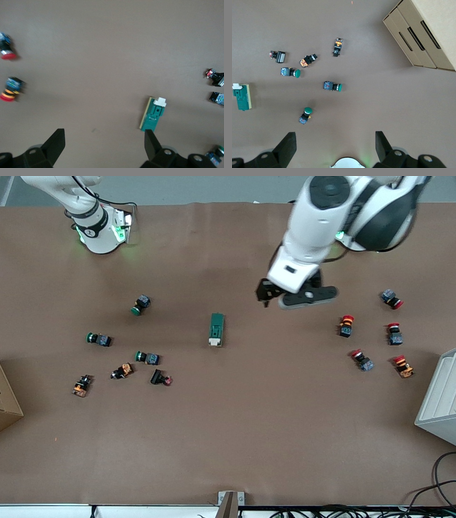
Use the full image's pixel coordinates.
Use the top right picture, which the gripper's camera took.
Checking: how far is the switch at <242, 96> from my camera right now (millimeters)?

615 mm.

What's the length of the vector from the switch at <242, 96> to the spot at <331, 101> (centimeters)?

approx 41.1 cm

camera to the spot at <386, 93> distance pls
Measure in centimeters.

63.4 cm from the camera.

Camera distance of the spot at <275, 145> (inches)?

Its depth is about 27.8 in.

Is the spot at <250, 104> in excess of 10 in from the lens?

Yes

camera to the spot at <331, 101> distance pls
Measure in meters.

0.649 m or so.

